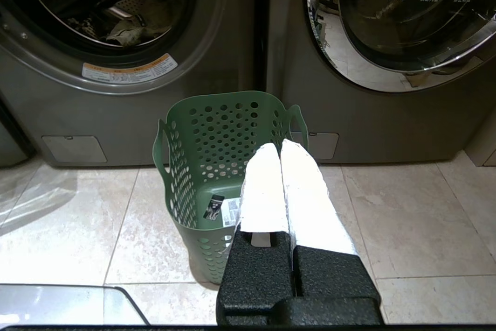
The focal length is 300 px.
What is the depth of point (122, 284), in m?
0.739
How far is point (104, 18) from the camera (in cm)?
66.2
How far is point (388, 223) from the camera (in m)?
0.864
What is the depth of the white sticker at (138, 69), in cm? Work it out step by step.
Actual size ~ 23.4 cm
Edges: (83, 76), (177, 65)
Size in pixels = sqrt((177 - 83)**2 + (76 - 65)**2) = 95 px
Distance from the camera = focal length * actual size / size in pixels = 300 * 23.4 / 95 = 73.9 cm
